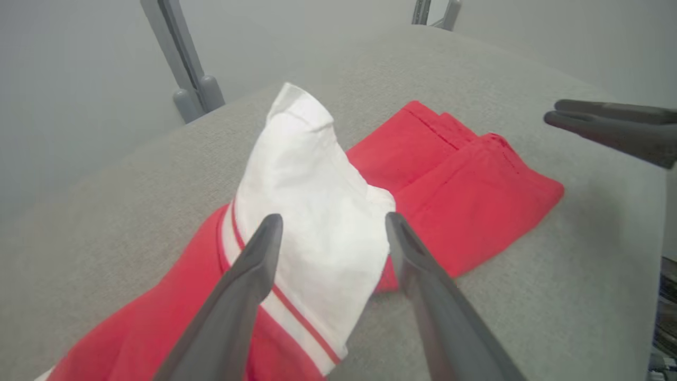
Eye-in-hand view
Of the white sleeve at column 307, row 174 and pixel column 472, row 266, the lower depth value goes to the white sleeve at column 307, row 174.
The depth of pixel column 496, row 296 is 18 cm.
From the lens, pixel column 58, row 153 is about 44 cm away.
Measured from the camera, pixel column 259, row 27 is 62 cm away.
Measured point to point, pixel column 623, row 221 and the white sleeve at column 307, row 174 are 31 cm apart.
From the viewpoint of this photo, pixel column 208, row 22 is 53 cm away.
